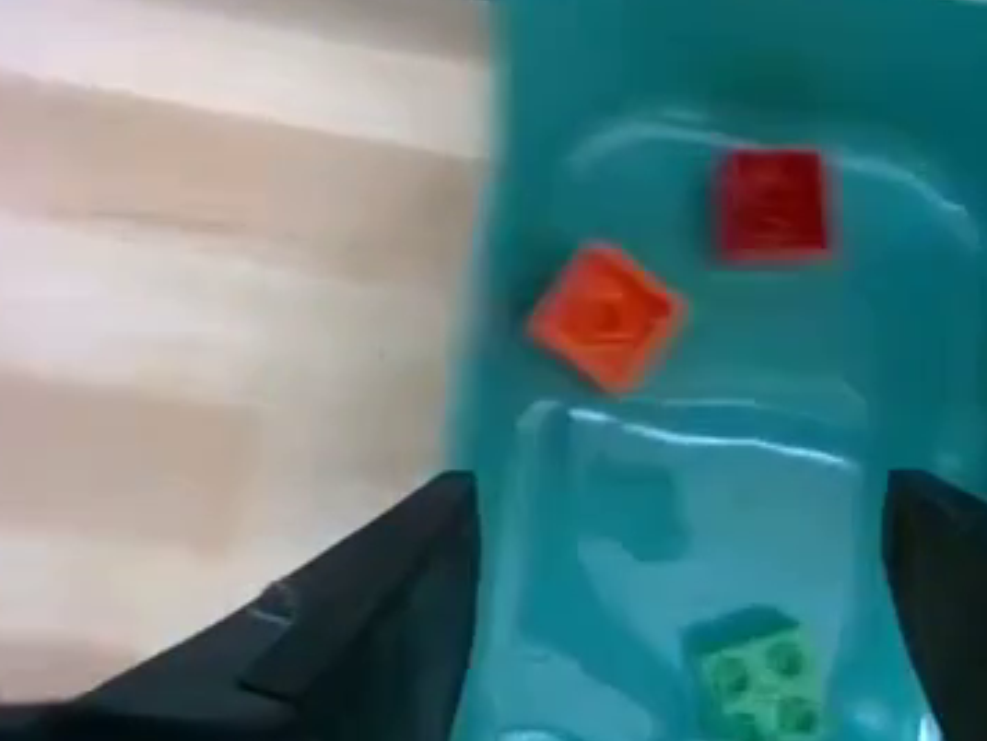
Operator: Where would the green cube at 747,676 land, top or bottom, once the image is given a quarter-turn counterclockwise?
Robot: Top.
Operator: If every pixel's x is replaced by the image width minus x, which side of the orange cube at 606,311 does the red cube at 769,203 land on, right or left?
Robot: Left.
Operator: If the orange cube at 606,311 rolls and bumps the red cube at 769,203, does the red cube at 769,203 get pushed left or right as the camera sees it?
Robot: Right.
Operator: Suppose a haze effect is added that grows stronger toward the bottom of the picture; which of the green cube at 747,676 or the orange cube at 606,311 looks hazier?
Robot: The green cube.
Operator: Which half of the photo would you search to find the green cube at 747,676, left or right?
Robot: Right.
